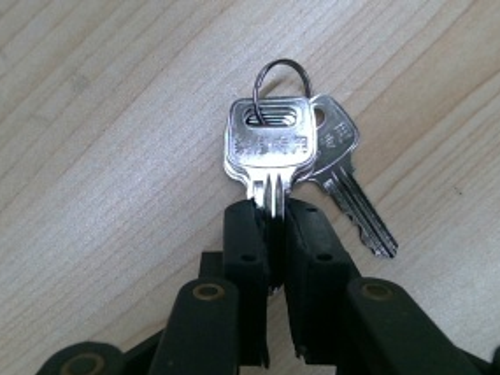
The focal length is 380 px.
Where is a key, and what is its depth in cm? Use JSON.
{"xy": [271, 148], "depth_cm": 9.1}
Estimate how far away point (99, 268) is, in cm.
11.4
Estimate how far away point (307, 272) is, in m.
0.075
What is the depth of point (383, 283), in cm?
7.4
